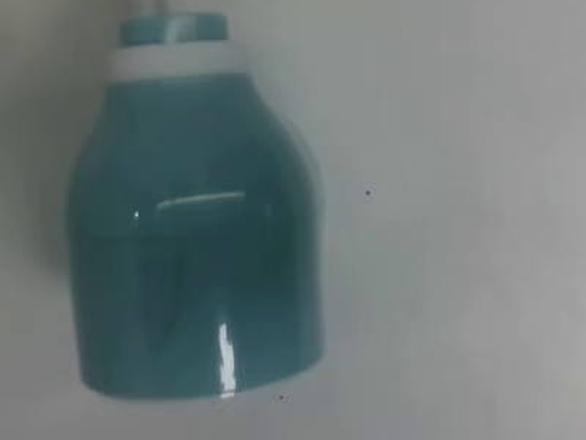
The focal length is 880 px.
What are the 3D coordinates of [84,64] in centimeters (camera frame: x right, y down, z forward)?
(-6.7, -5.0, 28.2)

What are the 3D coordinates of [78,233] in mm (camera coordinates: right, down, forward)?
(-49, 3, 204)

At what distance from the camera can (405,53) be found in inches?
11.07

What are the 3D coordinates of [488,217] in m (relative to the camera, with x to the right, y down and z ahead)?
(0.063, -0.001, 0.286)

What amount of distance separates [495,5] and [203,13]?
92 mm

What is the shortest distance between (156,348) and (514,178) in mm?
139

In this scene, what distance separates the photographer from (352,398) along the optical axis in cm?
29.2

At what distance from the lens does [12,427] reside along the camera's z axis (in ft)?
0.967

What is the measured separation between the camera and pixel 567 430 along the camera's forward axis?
0.293 meters

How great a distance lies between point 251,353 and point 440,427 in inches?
4.37

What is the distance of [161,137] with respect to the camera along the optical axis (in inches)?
7.92

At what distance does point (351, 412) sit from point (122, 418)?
7.5cm

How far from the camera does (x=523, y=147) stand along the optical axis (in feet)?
0.931

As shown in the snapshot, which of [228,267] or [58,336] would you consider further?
[58,336]

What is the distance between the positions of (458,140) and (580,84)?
0.136 ft

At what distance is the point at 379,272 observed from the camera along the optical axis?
0.945 feet

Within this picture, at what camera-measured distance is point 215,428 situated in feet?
0.965

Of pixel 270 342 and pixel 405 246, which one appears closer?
pixel 270 342

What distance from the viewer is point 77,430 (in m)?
0.295

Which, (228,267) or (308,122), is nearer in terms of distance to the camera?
(228,267)
